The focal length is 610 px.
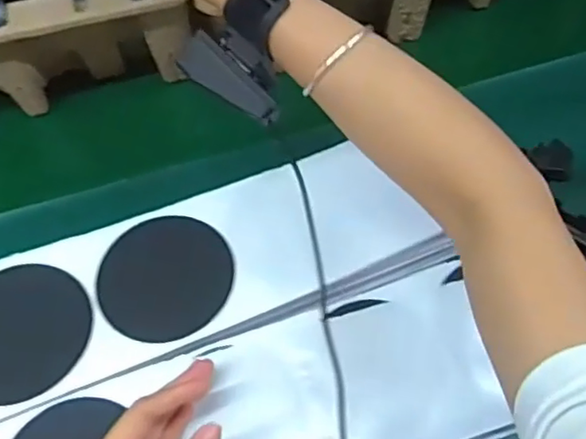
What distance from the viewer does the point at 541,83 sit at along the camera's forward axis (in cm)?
57.0

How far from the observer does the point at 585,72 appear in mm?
575

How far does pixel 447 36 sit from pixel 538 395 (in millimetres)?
506

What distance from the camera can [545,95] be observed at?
56.4 cm

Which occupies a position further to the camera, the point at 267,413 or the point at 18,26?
the point at 18,26

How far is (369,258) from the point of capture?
1.442 feet

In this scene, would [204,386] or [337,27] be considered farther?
[204,386]

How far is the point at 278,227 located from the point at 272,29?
154 mm

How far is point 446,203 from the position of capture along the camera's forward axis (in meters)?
0.32

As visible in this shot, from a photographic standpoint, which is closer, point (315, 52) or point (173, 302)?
point (315, 52)

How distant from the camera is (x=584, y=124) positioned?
1.809 feet

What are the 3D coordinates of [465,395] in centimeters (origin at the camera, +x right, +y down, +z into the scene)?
(11.7, 12.0, 40.1)

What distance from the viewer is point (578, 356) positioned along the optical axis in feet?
0.77

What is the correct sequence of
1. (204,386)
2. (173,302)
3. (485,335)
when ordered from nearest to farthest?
1. (485,335)
2. (204,386)
3. (173,302)

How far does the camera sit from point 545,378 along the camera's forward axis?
240mm

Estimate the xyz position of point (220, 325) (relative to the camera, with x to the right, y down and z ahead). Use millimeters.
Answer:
(-49, 74, 431)

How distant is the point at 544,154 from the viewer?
51.3cm

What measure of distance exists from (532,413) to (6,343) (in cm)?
35.1

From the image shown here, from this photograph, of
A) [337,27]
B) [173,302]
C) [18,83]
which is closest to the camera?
[337,27]

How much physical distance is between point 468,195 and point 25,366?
1.032 feet

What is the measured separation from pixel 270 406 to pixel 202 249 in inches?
4.93

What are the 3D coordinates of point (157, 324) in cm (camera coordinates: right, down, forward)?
(-9.2, 7.2, 43.3)

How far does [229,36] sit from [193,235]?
0.497 ft
